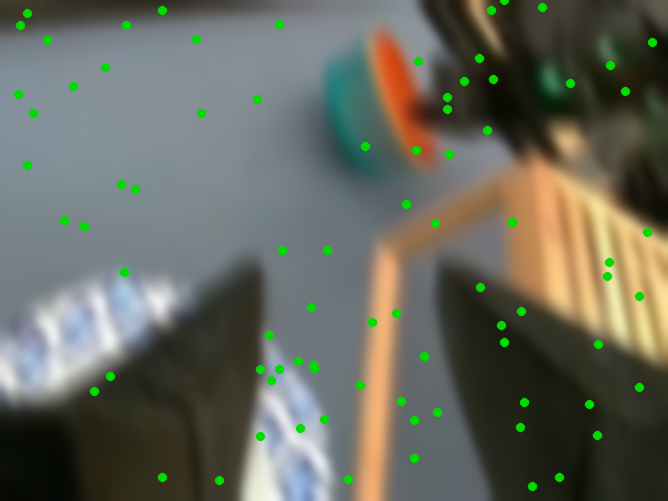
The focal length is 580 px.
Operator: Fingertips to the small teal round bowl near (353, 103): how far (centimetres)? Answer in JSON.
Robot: {"result_cm": 39.4}
